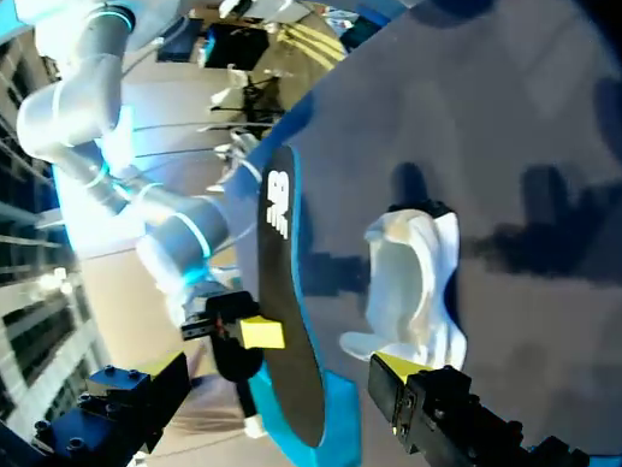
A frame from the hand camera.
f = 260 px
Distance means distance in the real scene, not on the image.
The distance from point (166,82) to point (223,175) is 113.5 cm.
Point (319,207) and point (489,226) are 34.5 cm apart.
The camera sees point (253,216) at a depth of 82.6 cm.
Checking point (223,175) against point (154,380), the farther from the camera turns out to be point (223,175).
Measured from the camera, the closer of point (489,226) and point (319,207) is point (489,226).
